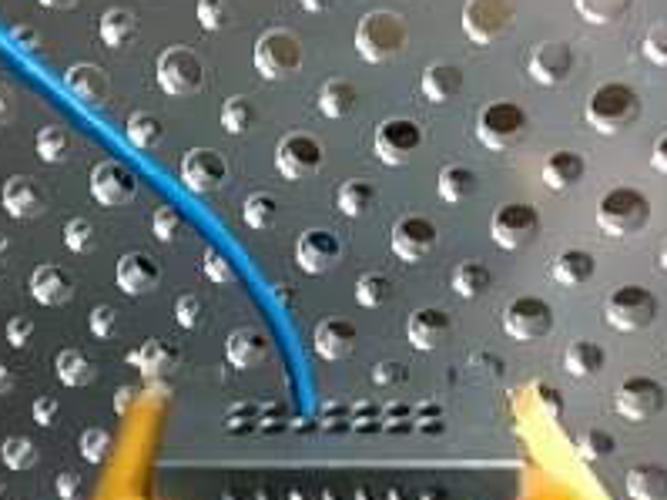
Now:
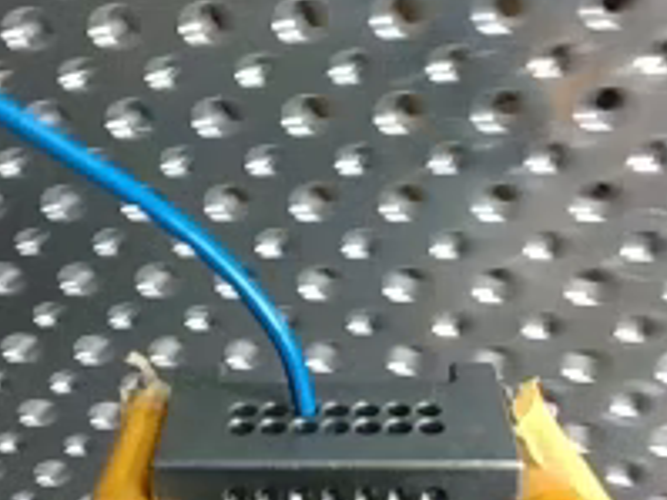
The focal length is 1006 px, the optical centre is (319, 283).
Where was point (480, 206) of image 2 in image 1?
out of view
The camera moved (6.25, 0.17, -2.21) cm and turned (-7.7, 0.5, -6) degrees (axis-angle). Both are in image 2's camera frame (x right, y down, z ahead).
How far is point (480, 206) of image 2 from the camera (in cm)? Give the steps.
Match in image 1: out of view, so can't triangulate
Depth ≈ 21.6 cm
